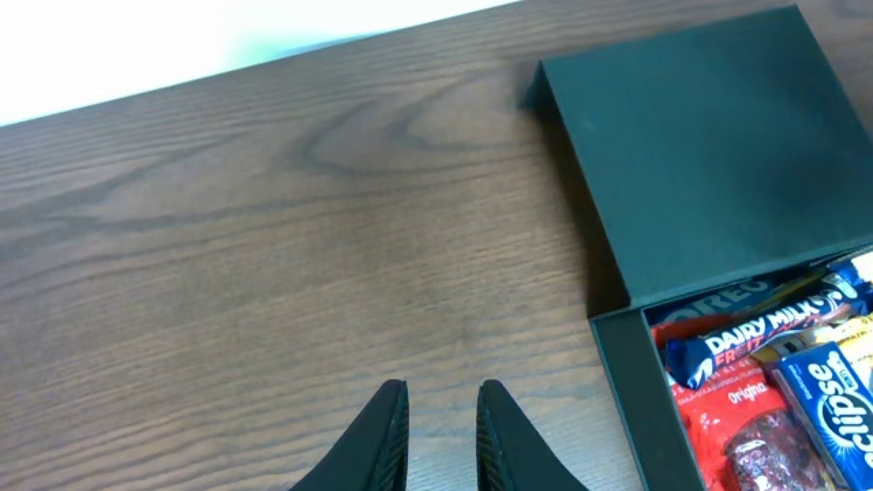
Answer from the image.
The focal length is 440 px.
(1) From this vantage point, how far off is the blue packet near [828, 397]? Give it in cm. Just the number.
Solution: 26.0
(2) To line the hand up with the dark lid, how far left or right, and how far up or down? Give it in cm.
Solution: 18.8 to the right and 0.7 up
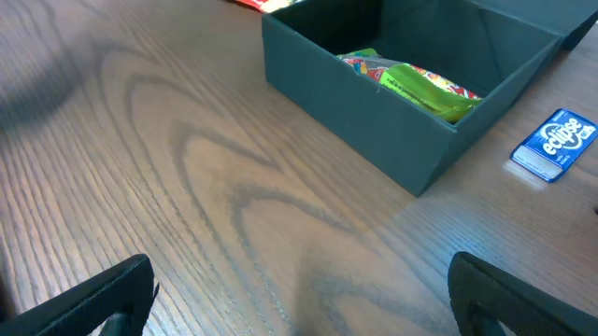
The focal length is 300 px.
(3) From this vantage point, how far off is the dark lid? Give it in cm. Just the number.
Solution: 27.8
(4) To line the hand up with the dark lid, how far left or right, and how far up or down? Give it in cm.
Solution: 24.7 to the right and 8.1 up
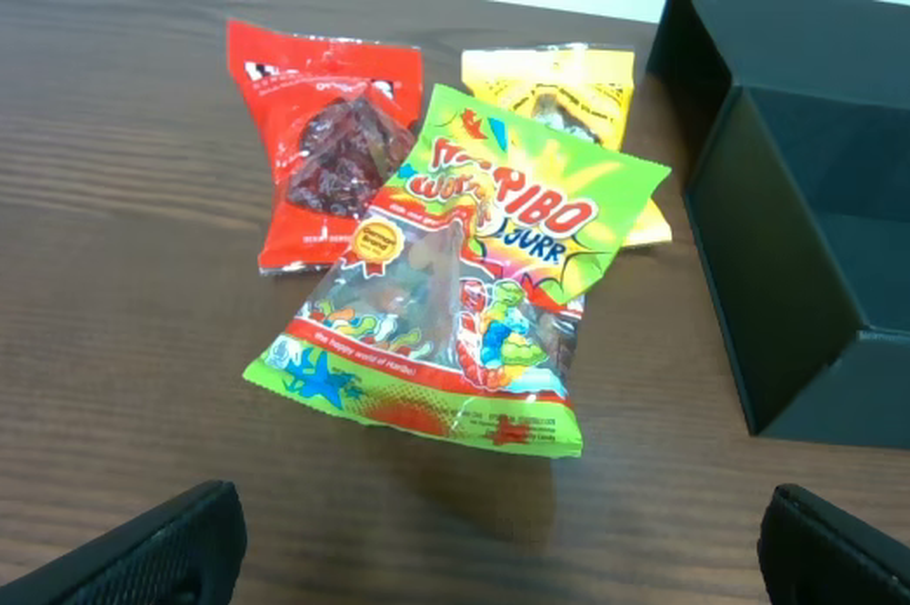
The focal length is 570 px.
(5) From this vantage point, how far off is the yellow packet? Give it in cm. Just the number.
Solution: 35.7
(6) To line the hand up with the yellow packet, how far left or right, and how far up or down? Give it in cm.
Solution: 4.0 to the right and 4.5 up
